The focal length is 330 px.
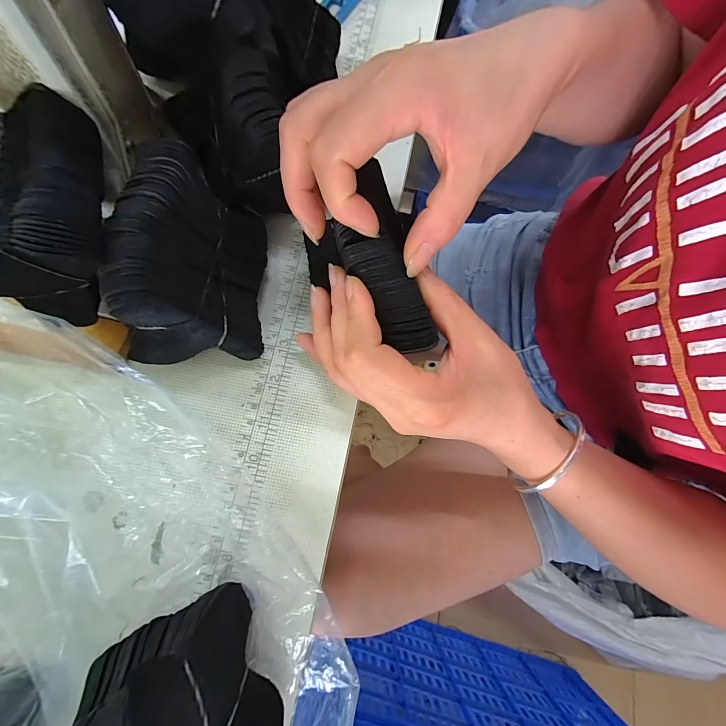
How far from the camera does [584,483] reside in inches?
7.91

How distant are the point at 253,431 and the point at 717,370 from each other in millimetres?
247

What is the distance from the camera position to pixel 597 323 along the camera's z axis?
0.251 meters

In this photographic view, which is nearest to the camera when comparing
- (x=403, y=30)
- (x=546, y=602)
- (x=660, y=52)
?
(x=660, y=52)

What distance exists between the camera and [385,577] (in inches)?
11.85

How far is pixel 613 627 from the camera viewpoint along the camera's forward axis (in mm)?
640

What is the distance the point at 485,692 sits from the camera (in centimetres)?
62.4

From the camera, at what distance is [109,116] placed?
0.184 metres

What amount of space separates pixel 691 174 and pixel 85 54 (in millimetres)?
302

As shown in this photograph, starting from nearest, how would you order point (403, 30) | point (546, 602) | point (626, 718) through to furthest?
1. point (403, 30)
2. point (546, 602)
3. point (626, 718)

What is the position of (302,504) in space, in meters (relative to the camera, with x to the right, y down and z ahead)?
(-0.036, 0.086, 0.201)

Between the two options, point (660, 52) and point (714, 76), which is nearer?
point (714, 76)

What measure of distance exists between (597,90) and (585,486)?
0.247m

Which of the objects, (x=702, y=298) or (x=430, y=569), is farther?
(x=430, y=569)

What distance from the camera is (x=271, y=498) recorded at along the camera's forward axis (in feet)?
0.658

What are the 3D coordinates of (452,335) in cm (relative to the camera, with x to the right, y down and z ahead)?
(4.7, -1.4, 17.3)

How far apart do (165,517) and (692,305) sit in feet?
1.005

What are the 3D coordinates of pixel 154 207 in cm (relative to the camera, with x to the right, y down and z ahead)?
(-10.1, -7.5, 16.1)

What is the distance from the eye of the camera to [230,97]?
0.171 meters

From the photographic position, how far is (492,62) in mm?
138

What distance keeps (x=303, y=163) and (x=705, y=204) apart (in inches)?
7.63

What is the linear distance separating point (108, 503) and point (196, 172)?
19.8cm

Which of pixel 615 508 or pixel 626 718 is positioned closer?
pixel 615 508
